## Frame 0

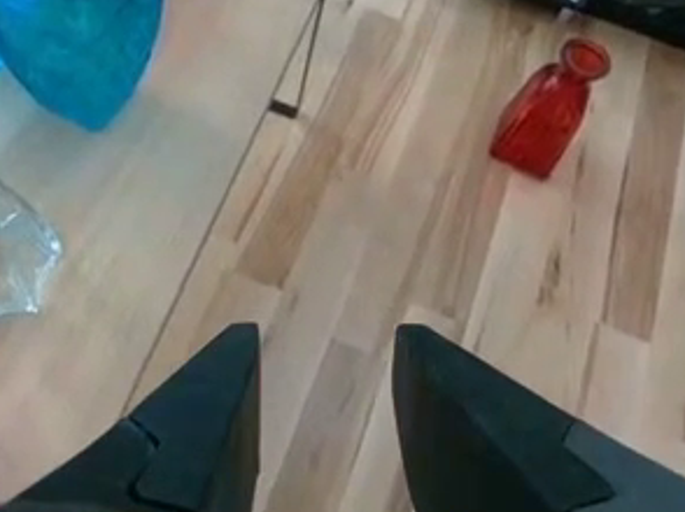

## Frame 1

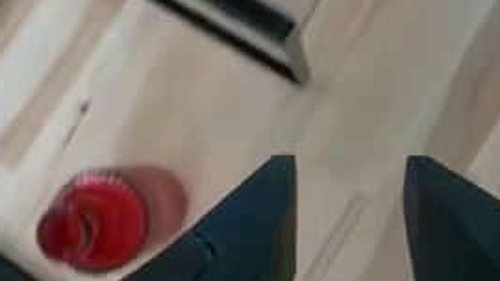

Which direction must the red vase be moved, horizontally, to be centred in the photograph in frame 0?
left
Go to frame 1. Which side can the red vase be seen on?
left
